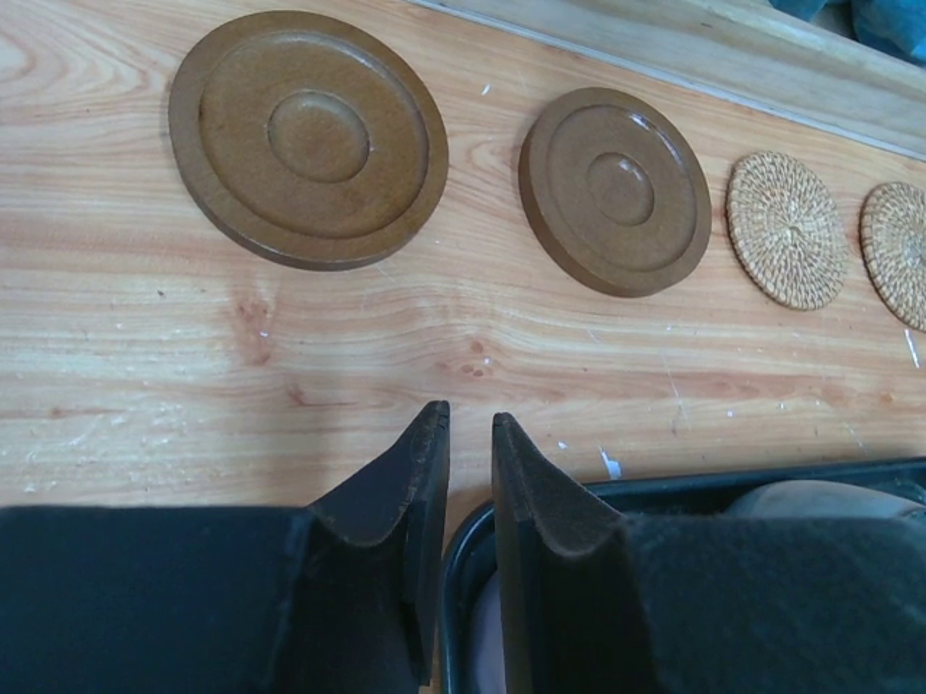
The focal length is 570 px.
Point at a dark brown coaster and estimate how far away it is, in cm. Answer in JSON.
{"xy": [310, 138], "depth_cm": 22.8}
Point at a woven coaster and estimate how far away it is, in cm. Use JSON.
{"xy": [786, 227], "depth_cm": 33.0}
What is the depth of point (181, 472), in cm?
19.4
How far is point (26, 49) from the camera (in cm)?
20.0
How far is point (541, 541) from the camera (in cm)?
6.3
